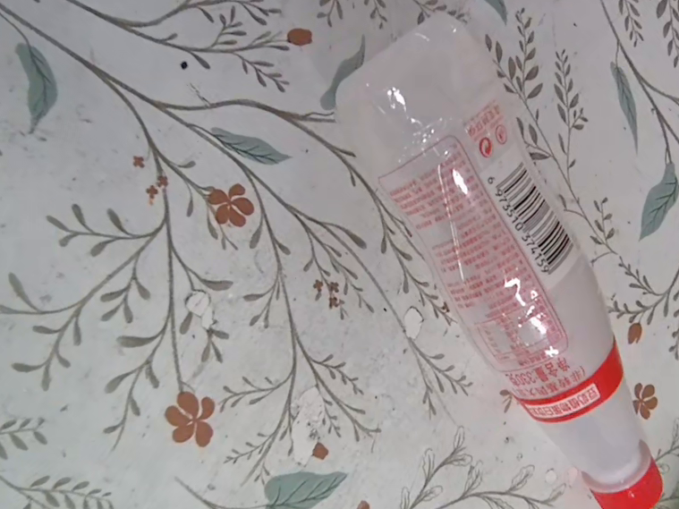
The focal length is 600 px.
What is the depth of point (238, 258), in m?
0.23
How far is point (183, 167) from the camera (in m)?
0.22
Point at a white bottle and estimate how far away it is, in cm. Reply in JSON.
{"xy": [429, 114], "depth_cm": 18.4}
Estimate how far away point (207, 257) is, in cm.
22.2
